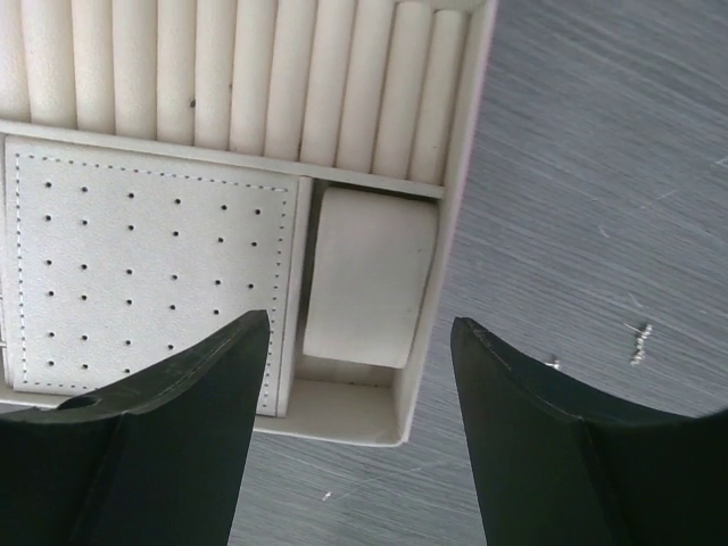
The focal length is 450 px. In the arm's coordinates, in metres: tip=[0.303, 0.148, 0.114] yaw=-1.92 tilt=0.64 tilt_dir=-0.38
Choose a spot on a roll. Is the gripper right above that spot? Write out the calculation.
Roll: pixel (413, 17)
Going straight down, the gripper lands at: (356, 306)
Gap right in the image ≈ 0.018 m
Gap up in the image ≈ 0.101 m
Image right, in the arm's axes = (cos(yaw), sin(yaw)) = (cos(-1.92), sin(-1.92)) = (-0.342, -0.940)
Image up, in the arm's axes = (-sin(yaw), cos(yaw)) = (0.940, -0.342)
Move = gap right * image right + gap up * image up = 0.018 * (-0.342, -0.940) + 0.101 * (0.940, -0.342) = (0.089, -0.051) m
Target = tip + move = (0.303, 0.148) + (0.089, -0.051) = (0.392, 0.097) m
Length of the move = sqrt(0.089^2 + (-0.051)^2) = 0.103 m
Lined up (within 0.02 m)? 0.103 >= 0.02, so no
